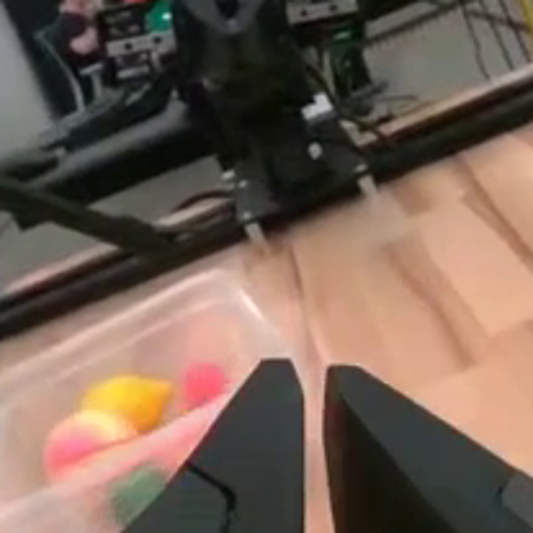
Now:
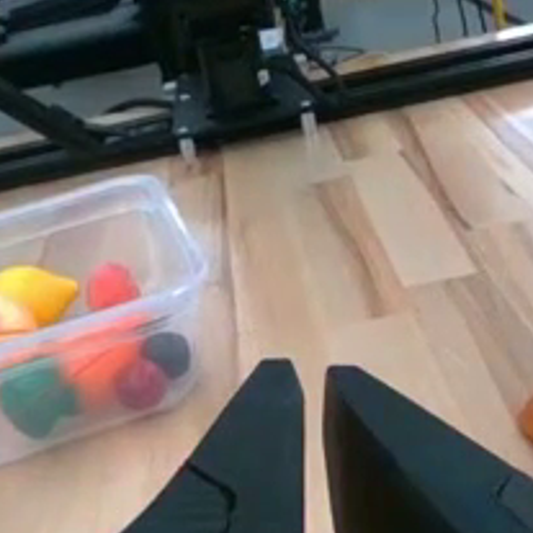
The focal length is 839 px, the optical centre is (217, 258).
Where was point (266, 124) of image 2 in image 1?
[326, 196]
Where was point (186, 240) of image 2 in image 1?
[266, 326]
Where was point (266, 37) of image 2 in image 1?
[310, 111]
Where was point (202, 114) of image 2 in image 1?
[263, 197]
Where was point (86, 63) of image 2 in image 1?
[147, 167]
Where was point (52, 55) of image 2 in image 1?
[114, 165]
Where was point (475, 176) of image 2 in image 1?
out of view
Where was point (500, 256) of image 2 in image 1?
out of view
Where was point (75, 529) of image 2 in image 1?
out of view
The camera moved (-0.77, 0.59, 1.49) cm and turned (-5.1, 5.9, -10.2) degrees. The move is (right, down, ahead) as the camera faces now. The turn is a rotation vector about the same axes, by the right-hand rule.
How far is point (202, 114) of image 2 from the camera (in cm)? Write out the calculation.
Match in image 1: (263, 197)
Lens distortion: small
Corrected for the turn = (263, 197) rotated by (5.1, -5.9, 10.2) degrees = (194, 123)
Shift in y = 123 - 114 = 9 px, too small to triangulate
Estimated depth: about 75.0 cm
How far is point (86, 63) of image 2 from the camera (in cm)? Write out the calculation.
Match in image 1: (147, 167)
Lens distortion: small
Corrected for the turn = (147, 167) rotated by (5.1, -5.9, 10.2) degrees = (82, 70)
Shift in y = 70 - 63 = 7 px, too small to triangulate
Estimated depth: about 106.4 cm
